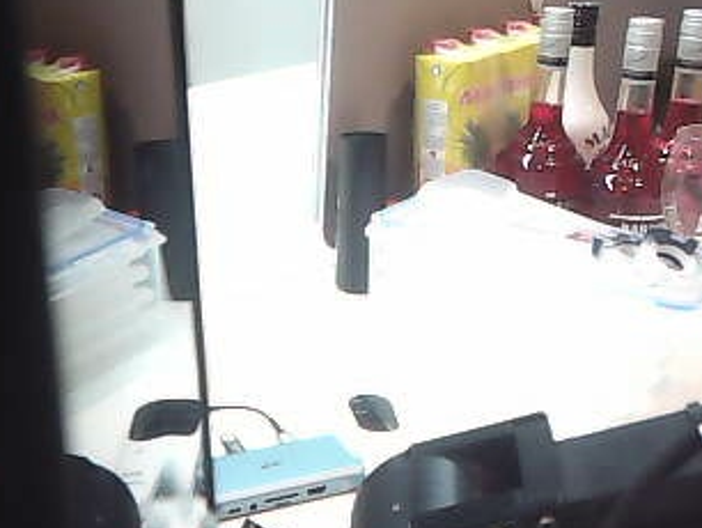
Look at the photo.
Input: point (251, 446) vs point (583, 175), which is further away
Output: point (583, 175)
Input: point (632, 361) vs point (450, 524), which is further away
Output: point (632, 361)
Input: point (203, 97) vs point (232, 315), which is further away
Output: point (203, 97)
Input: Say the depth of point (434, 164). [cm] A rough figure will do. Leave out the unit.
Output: 110
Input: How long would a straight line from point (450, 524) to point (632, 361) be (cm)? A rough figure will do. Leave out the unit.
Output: 56
